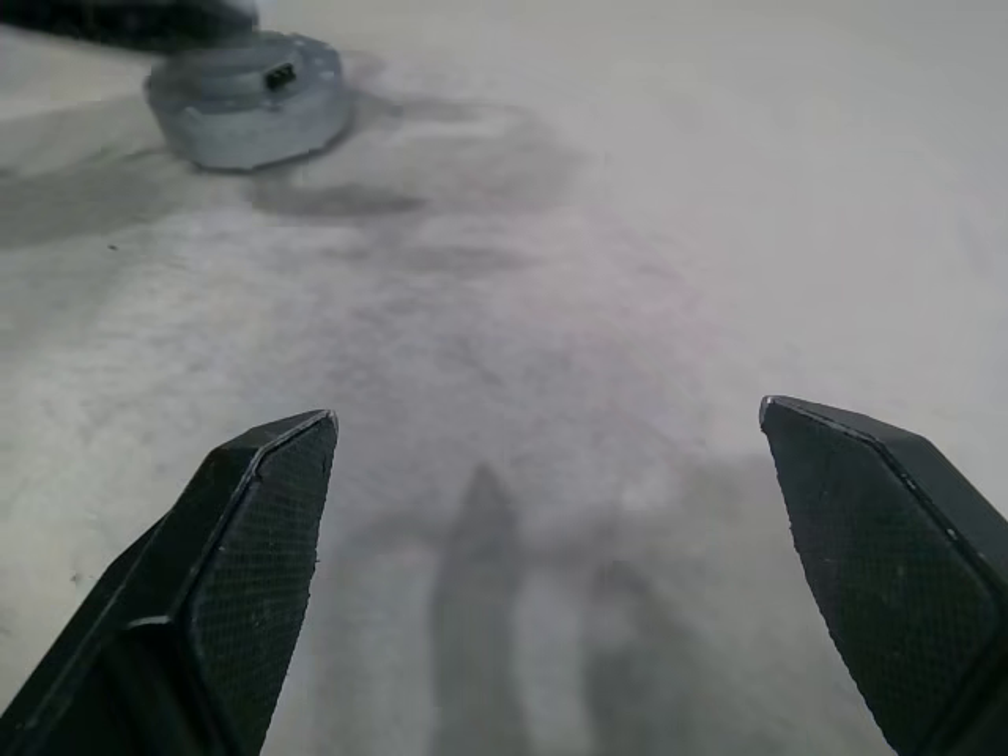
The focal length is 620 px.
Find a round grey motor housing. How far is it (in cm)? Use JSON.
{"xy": [243, 103], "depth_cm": 26.5}
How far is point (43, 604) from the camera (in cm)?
14.8
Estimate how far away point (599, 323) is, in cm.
20.7
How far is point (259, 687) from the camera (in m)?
0.070
